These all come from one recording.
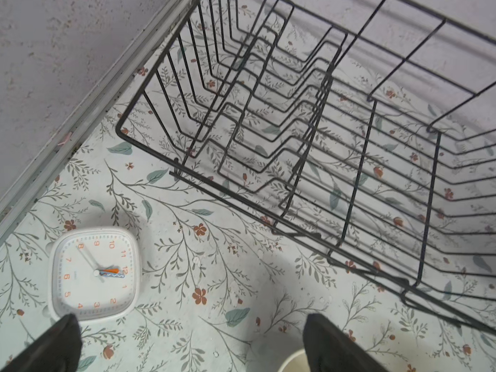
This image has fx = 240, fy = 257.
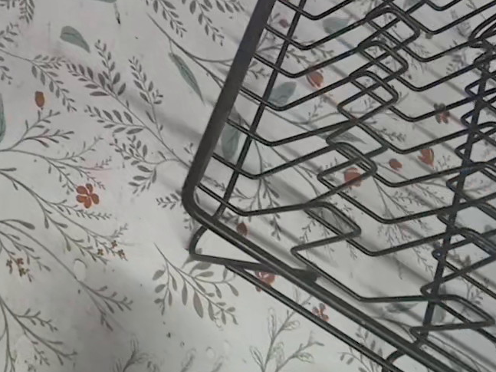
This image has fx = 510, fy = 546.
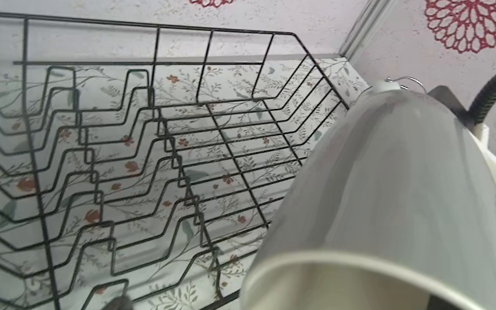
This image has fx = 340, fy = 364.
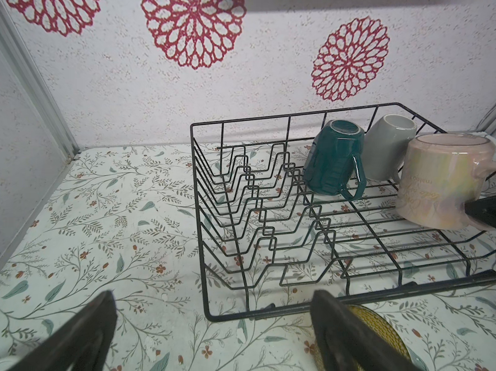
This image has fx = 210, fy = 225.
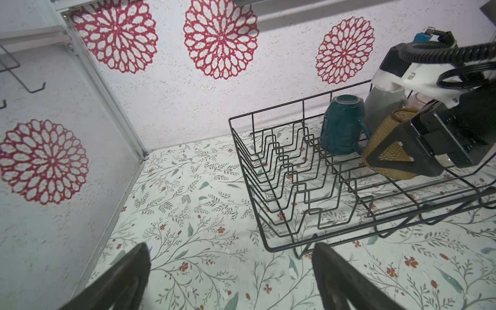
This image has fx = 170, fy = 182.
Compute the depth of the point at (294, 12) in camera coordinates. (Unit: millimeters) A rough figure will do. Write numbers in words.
Four hundred forty-seven millimetres.
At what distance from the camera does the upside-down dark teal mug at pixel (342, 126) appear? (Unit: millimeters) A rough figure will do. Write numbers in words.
Three hundred seventy-three millimetres.
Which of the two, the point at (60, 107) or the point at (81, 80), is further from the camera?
The point at (81, 80).
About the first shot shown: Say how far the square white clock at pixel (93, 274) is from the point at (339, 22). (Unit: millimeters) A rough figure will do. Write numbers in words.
Five hundred eight millimetres.
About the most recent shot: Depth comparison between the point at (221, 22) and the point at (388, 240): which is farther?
The point at (221, 22).
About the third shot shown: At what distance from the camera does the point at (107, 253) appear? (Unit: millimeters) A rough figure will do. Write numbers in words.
Three hundred seventy-three millimetres.
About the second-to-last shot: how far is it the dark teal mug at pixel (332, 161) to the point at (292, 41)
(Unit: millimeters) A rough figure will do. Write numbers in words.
Two hundred sixty-eight millimetres.
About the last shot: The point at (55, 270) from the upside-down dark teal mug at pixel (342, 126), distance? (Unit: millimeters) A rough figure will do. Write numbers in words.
Six hundred forty-four millimetres.
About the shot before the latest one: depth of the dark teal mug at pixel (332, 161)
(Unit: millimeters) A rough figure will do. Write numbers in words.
Three hundred seventy-seven millimetres.
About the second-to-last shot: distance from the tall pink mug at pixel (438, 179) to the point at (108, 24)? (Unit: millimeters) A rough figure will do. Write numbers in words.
Six hundred seven millimetres.
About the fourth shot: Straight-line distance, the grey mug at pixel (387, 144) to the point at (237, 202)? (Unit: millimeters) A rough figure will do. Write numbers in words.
Two hundred eighty-five millimetres.
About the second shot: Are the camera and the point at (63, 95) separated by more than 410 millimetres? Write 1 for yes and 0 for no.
0
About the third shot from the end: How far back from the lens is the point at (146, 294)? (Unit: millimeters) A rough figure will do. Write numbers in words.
Three hundred sixty-two millimetres.
